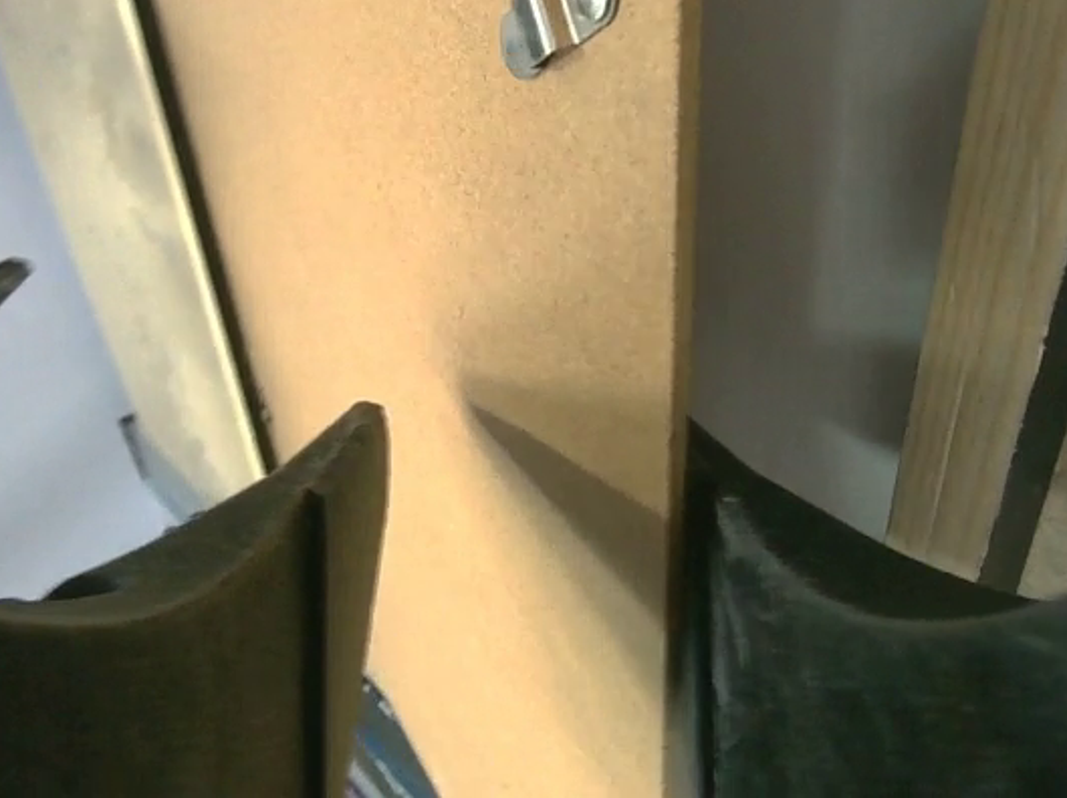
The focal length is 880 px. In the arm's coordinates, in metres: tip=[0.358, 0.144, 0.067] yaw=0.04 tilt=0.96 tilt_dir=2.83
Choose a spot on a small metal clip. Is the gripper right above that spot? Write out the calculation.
Small metal clip: at (561, 11)
Where the gripper would land: (513, 418)
Gap right in the picture ≈ 0.017 m
Gap up in the picture ≈ 0.072 m
Picture right, in the arm's axes = (cos(yaw), sin(yaw)) = (cos(0.04), sin(0.04)) = (0.999, 0.040)
Picture up, in the arm's axes = (-sin(yaw), cos(yaw)) = (-0.040, 0.999)
Move = gap right × picture right + gap up × picture up = 0.017 × (0.999, 0.040) + 0.072 × (-0.040, 0.999) = (0.014, 0.073) m
Goal = tip + move = (0.358, 0.144) + (0.014, 0.073) = (0.372, 0.217) m
Length of the move = √(0.014² + 0.073²) = 0.074 m
Lined up (within 0.02 m)? 0.074 ≥ 0.02, so no
